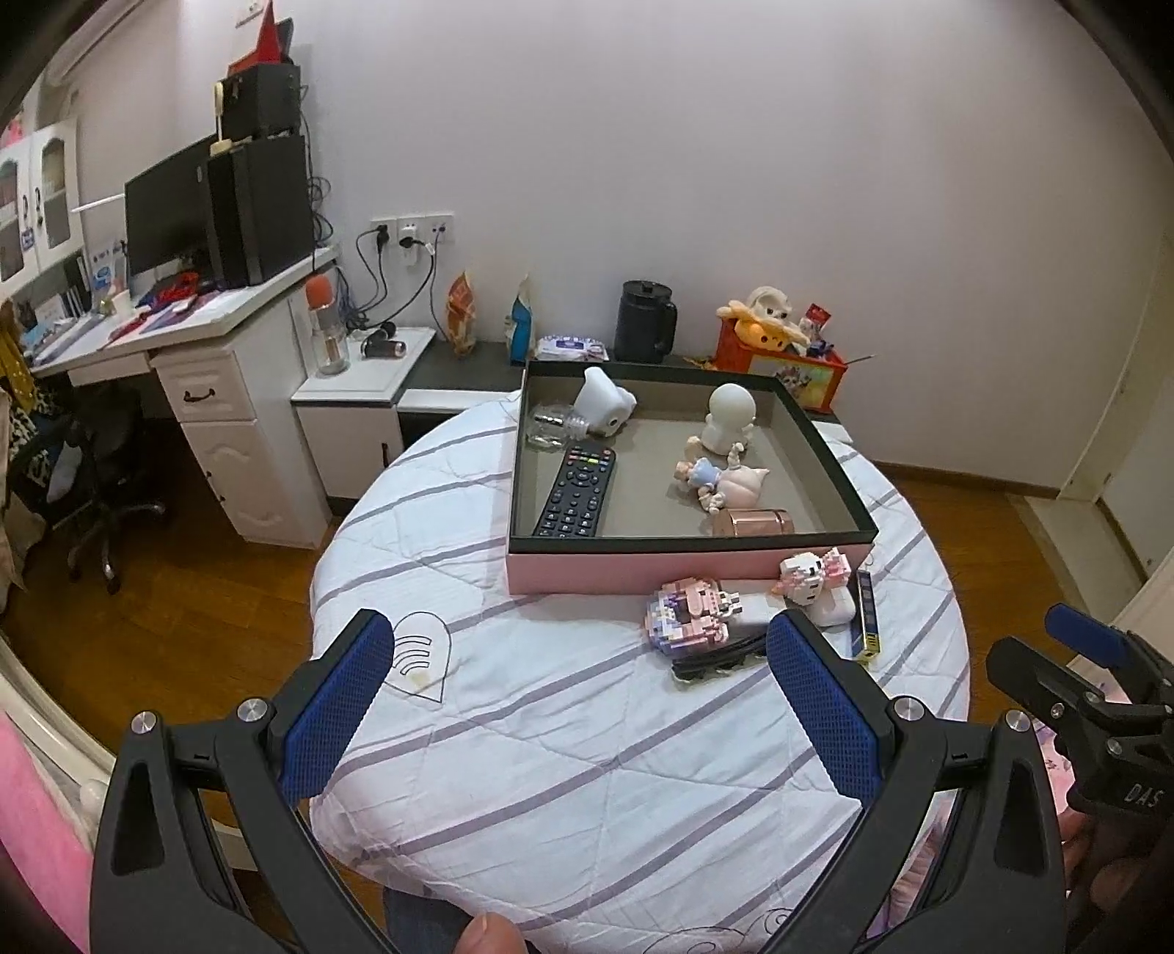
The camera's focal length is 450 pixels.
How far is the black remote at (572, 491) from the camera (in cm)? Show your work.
Real size ~ 4.3 cm
Edges: (553, 484), (601, 503)
Size in pixels = sqrt((601 - 553)**2 + (503 - 484)**2) = 52 px
Depth = focal length * real size / size in pixels = 450 * 4.3 / 52 = 37.2 cm
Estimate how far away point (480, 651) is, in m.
0.273
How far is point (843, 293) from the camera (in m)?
1.120
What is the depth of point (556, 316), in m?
1.234
